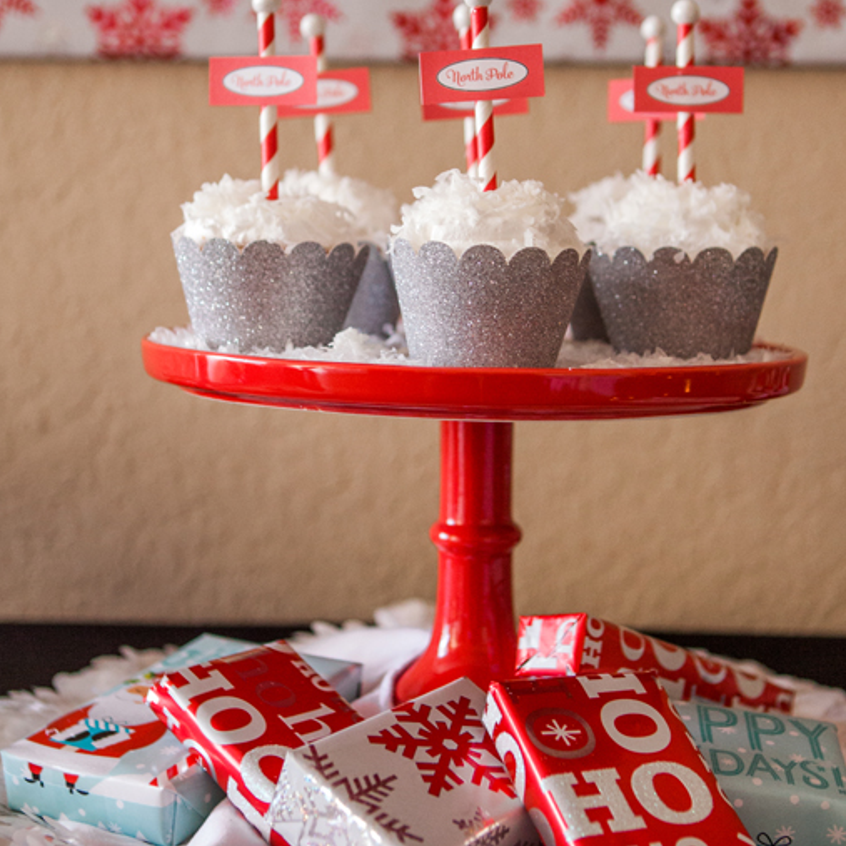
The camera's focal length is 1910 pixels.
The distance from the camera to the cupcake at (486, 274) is 0.72 metres.
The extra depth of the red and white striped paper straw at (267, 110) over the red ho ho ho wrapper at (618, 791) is 0.18 metres.
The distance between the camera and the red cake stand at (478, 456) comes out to 0.79 metres.
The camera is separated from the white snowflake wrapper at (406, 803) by 0.65 metres.
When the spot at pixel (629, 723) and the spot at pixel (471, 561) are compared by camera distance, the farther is the spot at pixel (471, 561).
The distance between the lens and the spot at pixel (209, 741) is 0.69 metres.
